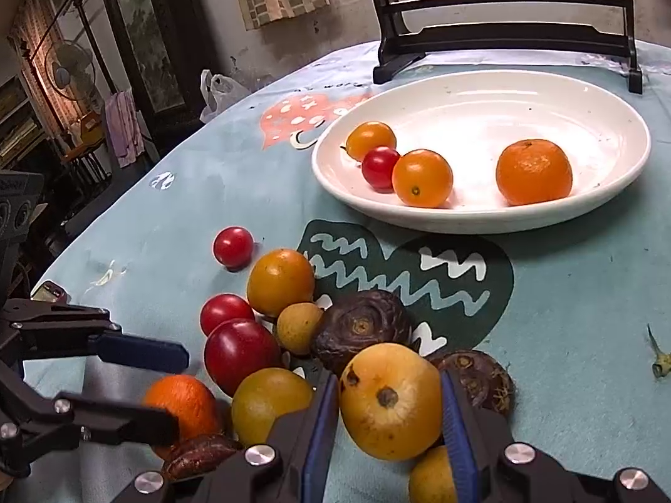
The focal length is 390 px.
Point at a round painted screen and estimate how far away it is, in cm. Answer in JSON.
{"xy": [496, 25], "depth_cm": 42.6}
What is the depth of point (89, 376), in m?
0.210
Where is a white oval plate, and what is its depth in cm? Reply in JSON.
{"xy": [477, 223], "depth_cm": 18.9}
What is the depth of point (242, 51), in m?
1.339
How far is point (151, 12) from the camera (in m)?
1.082
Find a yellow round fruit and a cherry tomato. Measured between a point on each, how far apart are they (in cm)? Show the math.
Yellow round fruit: at (390, 401), depth ~ 11.2 cm
Cherry tomato: at (379, 168), depth ~ 25.3 cm
Difference across the image ~ 11.4 cm
Depth difference = 25.3 - 11.2 = 14.1 cm
Straight-line distance = sqrt(difference across the image**2 + depth difference**2) = sqrt(11.4**2 + 14.1**2) = 18.1 cm
